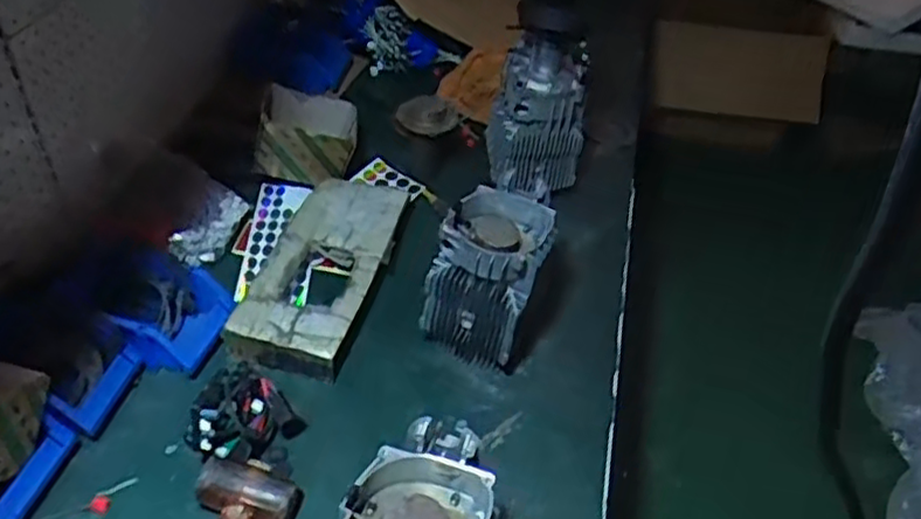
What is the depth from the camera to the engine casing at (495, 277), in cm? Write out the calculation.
Opposite edges: (514, 191), (453, 354)
Physical span parallel to the image plane ~ 21.5 cm
Span in pixels = sqrt((514 - 453)**2 + (354 - 191)**2) = 174 px
Focal length ~ 750 px
Distance = focal length * physical span / span in pixels = 750 * 21.5 / 174 = 92.7 cm
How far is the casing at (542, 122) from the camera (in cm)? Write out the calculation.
Opposite edges: (553, 38), (520, 193)
Physical span parallel to the image plane ~ 23.8 cm
Span in pixels = sqrt((553 - 520)**2 + (193 - 38)**2) = 158 px
Distance = focal length * physical span / span in pixels = 750 * 23.8 / 158 = 113.0 cm
